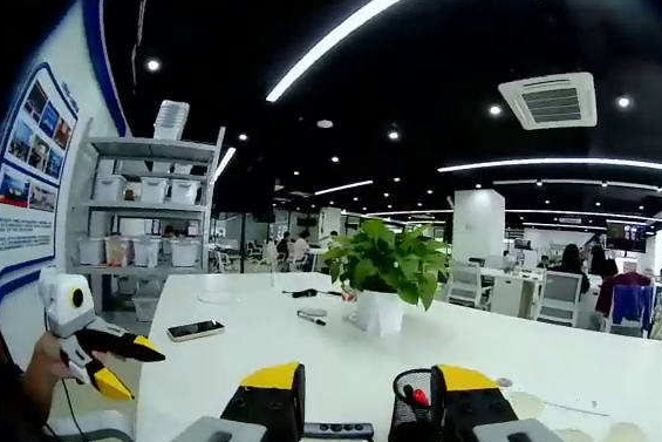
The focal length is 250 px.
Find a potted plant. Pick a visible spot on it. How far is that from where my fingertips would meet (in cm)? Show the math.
Where the fingertips would meet: pixel (380, 356), depth ≈ 12.8 cm
Potted plant: pixel (391, 269), depth ≈ 64.1 cm
Forward = object depth − fingertip depth = 64.1 − 12.8 = 51.3 cm
Right of the fingertips ≈ 7.3 cm
Down from the fingertips ≈ -2.1 cm
Total distance = √(forward² + right² + down²) = √(51.3² + 7.3² + (-2.1)²) = 51.9 cm
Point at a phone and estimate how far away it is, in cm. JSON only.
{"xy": [189, 332], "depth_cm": 49.9}
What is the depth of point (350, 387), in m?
0.403
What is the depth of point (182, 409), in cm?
24.2
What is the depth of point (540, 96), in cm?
144.6
